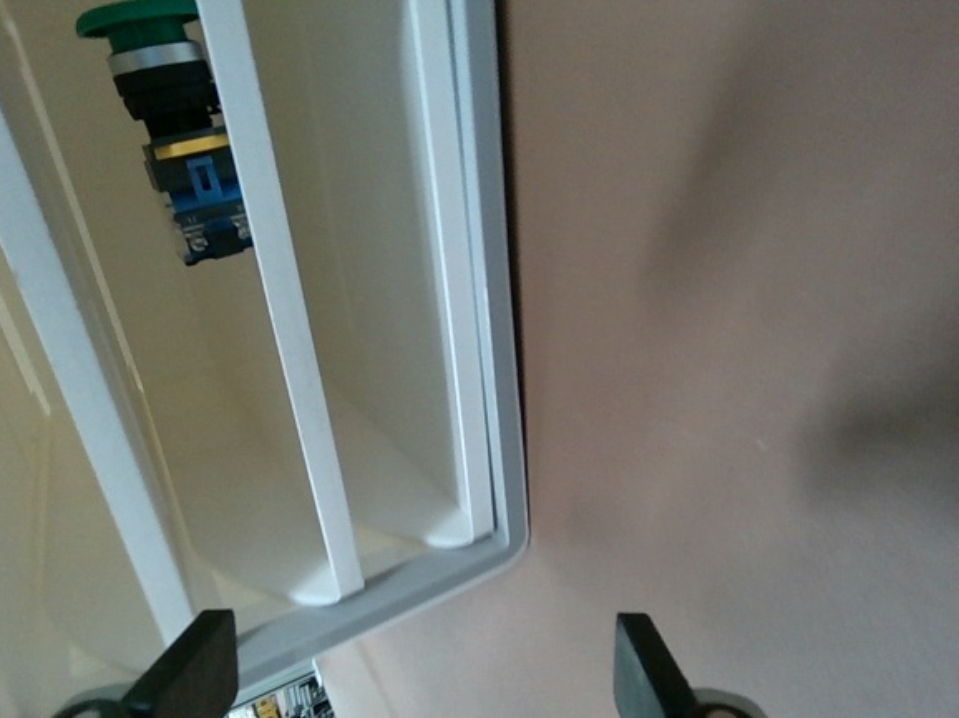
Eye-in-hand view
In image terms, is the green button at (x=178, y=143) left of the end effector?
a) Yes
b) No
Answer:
a)
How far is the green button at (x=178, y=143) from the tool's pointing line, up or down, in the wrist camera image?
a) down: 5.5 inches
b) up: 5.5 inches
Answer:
b)
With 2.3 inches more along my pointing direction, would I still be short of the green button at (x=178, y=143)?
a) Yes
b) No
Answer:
b)
